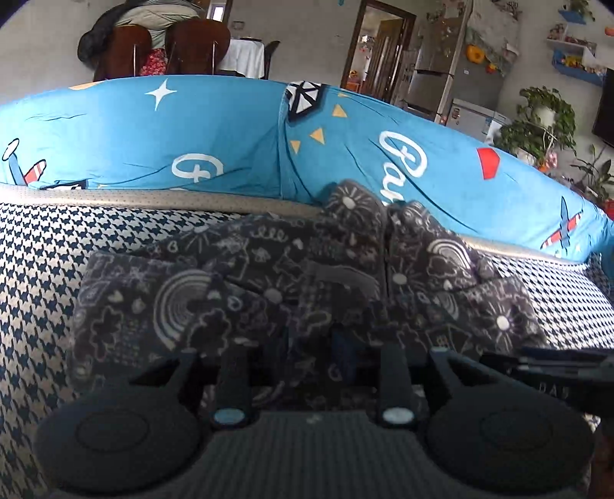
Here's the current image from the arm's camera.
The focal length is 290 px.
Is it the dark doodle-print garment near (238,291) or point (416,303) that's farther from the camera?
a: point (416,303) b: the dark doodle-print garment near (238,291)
a
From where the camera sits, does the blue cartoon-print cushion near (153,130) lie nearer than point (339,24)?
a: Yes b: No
a
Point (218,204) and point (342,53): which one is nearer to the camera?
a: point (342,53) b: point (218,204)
b
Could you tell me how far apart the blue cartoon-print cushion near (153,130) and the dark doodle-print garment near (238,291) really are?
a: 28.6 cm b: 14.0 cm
a
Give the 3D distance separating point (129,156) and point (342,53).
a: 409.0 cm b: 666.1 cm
a
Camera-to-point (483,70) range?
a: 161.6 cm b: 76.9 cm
a
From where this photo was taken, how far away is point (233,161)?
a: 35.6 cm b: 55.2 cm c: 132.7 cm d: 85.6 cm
a
